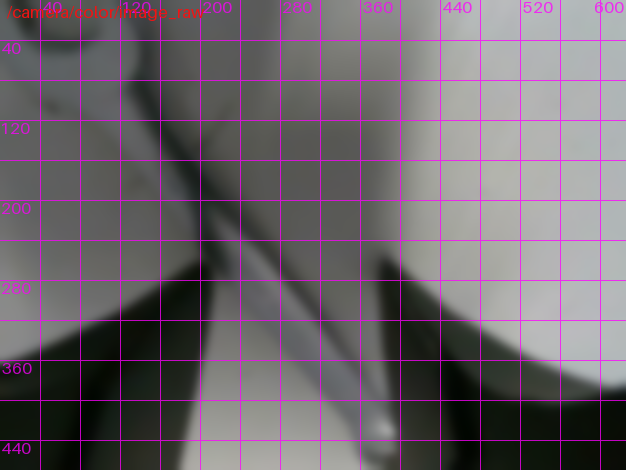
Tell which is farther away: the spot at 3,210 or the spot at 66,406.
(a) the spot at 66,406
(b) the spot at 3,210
(b)
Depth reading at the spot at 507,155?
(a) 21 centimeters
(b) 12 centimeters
(b)
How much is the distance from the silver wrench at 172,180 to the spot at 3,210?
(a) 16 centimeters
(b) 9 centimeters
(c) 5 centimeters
(c)
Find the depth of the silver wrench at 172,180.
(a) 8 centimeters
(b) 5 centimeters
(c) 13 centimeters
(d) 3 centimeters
(c)
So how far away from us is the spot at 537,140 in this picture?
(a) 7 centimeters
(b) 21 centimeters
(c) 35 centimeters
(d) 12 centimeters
(d)
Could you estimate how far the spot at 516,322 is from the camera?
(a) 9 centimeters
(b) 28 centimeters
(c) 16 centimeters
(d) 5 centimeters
(c)
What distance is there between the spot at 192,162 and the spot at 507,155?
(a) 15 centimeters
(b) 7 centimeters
(b)
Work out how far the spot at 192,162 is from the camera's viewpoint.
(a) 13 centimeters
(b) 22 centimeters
(a)
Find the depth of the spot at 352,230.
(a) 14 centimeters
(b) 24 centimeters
(a)
